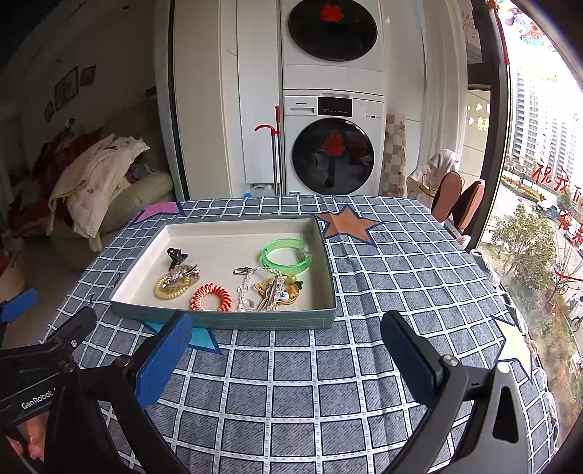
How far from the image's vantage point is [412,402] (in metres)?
0.153

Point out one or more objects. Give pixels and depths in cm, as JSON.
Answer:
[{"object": "checked tablecloth", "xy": [292, 394], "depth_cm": 17.8}]

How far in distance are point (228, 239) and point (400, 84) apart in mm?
1480

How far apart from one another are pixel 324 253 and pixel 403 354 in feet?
0.751

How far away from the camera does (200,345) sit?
0.727ft

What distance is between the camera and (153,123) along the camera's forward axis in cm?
112.9

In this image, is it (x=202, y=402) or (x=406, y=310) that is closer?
(x=202, y=402)

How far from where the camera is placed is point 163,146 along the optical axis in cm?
109.3

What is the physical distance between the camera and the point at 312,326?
0.767ft

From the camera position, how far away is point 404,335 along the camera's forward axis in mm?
79

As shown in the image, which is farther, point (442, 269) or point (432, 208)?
point (432, 208)

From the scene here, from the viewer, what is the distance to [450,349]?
0.191 meters

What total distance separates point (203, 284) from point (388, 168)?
1362 millimetres

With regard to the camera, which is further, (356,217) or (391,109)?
(391,109)

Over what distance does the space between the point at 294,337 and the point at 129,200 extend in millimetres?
1014

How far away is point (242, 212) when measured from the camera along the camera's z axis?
0.482 metres

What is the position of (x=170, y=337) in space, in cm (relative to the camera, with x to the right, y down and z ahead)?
(-5.0, 3.8, 8.3)

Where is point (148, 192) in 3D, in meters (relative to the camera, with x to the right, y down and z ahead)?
(-0.666, -0.274, 0.917)
